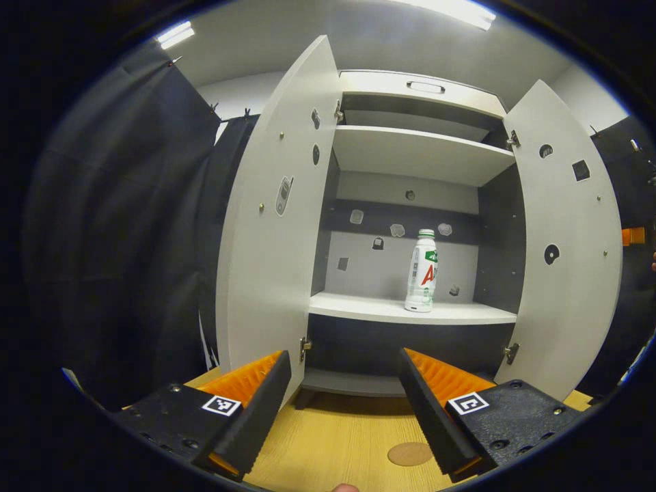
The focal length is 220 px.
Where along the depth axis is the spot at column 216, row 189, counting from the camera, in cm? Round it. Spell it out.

ninety-three centimetres

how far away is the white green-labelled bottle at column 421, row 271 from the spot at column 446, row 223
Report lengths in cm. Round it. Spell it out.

thirty-two centimetres

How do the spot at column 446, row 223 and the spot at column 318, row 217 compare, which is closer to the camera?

the spot at column 318, row 217

